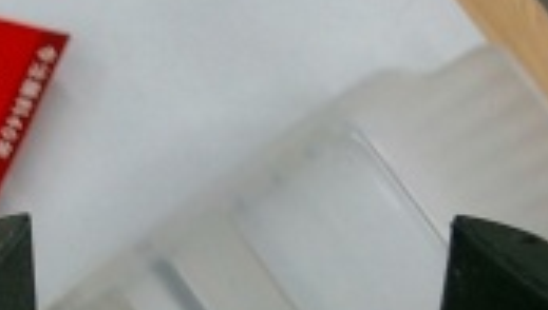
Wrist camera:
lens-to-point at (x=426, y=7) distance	432 mm
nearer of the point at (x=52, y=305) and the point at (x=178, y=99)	the point at (x=52, y=305)
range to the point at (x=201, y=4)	363 mm
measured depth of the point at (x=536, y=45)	493 mm
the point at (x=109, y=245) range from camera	294 mm
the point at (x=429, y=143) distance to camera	354 mm
